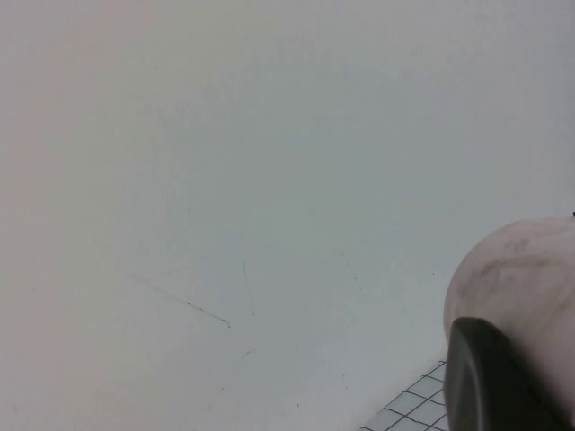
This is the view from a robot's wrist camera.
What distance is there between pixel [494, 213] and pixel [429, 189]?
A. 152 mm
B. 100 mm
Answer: B. 100 mm
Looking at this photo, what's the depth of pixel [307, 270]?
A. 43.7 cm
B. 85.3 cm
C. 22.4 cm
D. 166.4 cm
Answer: A. 43.7 cm
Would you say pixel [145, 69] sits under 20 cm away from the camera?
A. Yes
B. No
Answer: B. No
